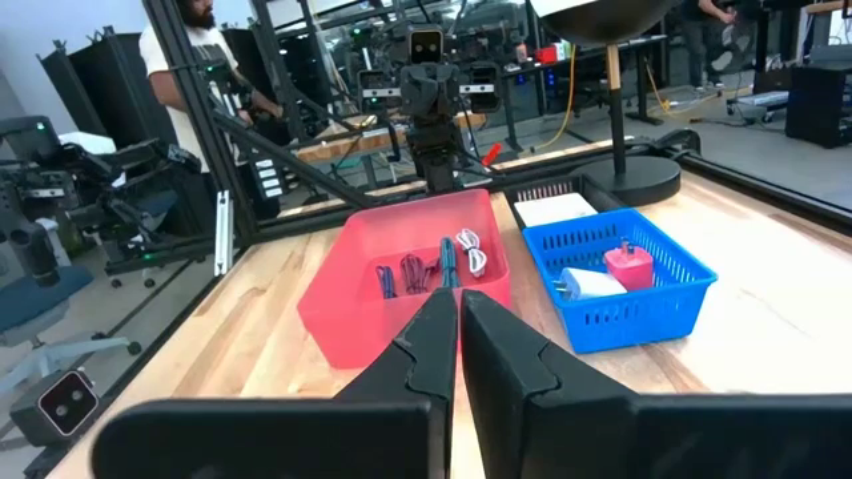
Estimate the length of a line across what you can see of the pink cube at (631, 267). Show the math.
Real span: about 3.6 cm
Opposite edges: (607, 267), (652, 267)
Apparent span = 652 - 607 = 45 px
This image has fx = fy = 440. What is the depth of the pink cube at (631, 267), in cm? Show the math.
Distance = focal length * real span / apparent span = 440 * 3.6 / 45 = 35.2 cm
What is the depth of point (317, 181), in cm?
73.3
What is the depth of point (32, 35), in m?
3.046
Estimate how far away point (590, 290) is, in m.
0.354
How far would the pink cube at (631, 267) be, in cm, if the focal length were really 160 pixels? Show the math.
Distance = focal length * real span / apparent span = 160 * 3.6 / 45 = 12.8 cm
